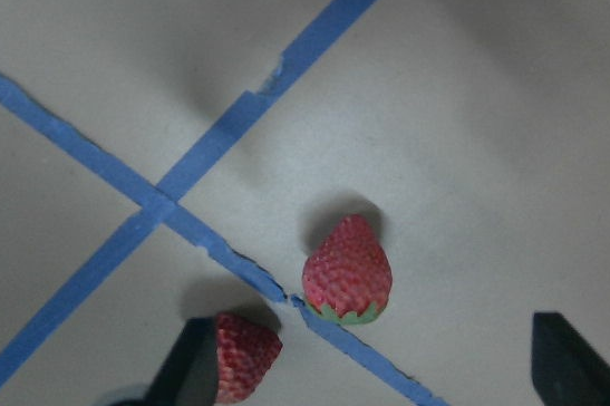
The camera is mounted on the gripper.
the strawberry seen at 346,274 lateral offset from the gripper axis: left: 0.8 centimeters
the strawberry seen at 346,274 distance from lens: 17.1 centimeters
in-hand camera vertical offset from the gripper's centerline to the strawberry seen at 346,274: up: 1.2 centimeters
